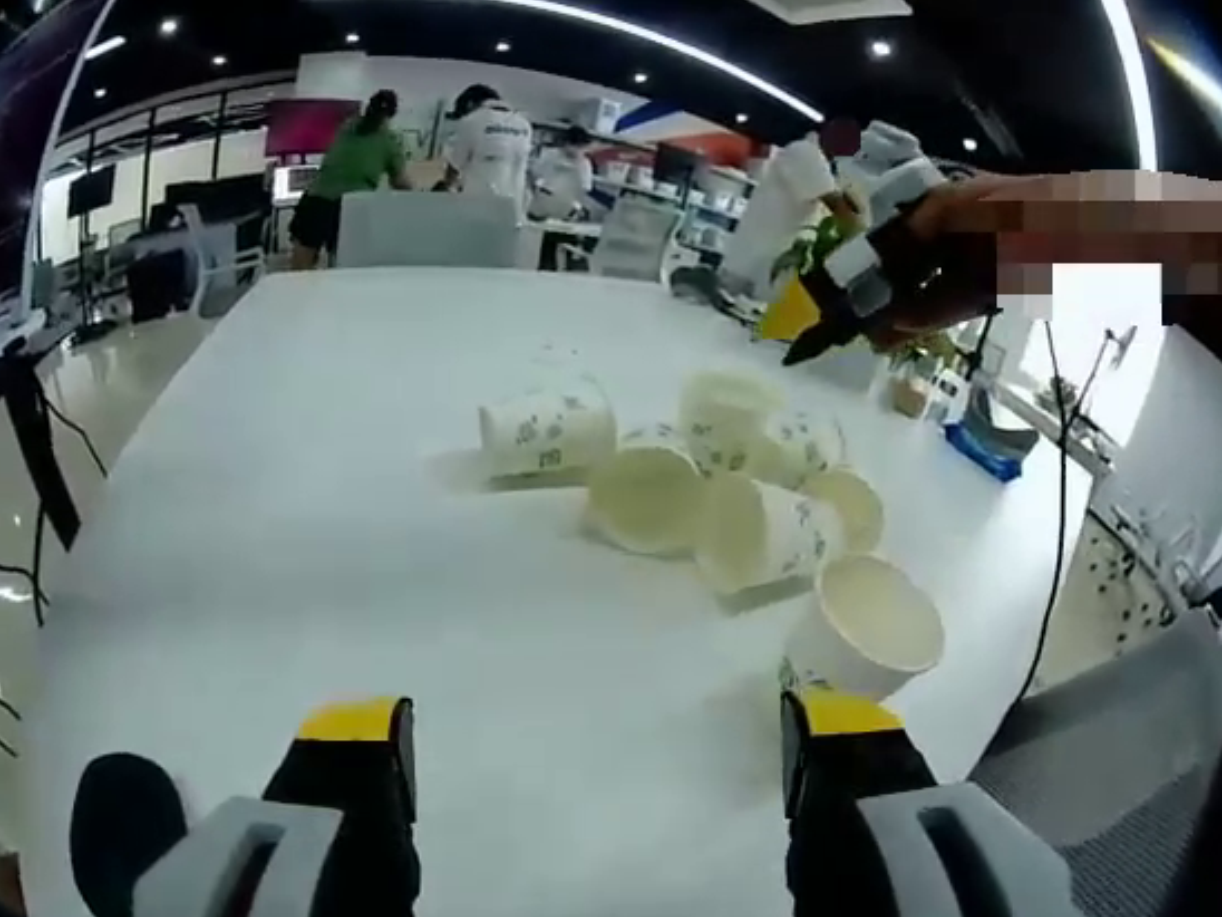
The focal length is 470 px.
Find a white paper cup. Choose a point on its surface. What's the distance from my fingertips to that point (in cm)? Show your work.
Where the fingertips would meet: pixel (587, 663), depth ≈ 12.4 cm
White paper cup: pixel (542, 431), depth ≈ 31.8 cm
Ahead = object depth − fingertip depth = 31.8 − 12.4 = 19.4 cm
Right of the fingertips ≈ -3.4 cm
Down from the fingertips ≈ -8.4 cm
Total distance = √(ahead² + right² + down²) = √(19.4² + (-3.4)² + (-8.4)²) = 21.4 cm
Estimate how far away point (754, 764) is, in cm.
19.0
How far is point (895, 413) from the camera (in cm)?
73.0
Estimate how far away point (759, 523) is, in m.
0.260
